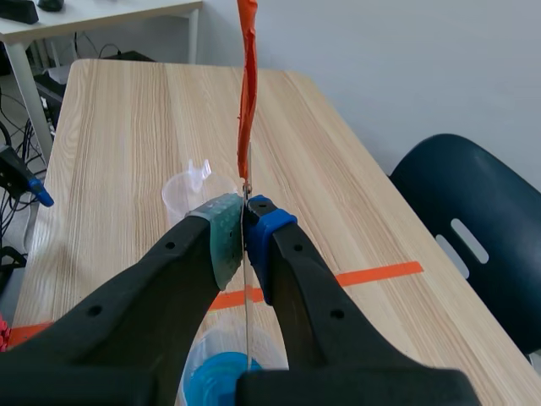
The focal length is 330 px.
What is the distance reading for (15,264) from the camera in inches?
25.36

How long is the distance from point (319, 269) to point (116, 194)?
50.0 cm

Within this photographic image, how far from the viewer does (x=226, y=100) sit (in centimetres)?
76.8

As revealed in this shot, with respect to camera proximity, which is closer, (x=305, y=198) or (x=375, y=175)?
(x=305, y=198)

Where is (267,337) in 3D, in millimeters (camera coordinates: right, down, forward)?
(-10, 163, 394)

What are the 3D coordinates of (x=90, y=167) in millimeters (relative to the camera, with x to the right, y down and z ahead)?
(-304, -55, 538)

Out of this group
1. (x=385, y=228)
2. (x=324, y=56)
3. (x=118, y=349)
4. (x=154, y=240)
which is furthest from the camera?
(x=324, y=56)

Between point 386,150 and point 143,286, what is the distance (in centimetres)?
105.7

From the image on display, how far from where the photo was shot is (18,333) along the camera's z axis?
34.7cm

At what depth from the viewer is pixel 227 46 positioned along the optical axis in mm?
1229

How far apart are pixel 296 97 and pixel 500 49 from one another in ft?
1.547

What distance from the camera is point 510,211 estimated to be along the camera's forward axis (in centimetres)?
61.4

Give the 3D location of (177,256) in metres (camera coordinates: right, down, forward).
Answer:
(-0.025, 0.014, 0.083)

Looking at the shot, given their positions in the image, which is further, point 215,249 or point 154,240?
point 154,240

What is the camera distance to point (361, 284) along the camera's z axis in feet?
1.548

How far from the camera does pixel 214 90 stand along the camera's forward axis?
2.590ft

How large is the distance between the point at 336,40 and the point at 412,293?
2.571ft

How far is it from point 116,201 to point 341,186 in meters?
0.384

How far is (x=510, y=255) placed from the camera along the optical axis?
1.978 ft

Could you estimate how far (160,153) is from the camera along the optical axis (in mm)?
593

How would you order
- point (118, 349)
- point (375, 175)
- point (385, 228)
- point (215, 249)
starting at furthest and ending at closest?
point (375, 175)
point (385, 228)
point (215, 249)
point (118, 349)

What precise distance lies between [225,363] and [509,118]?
840mm

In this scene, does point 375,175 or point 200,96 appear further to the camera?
point 200,96
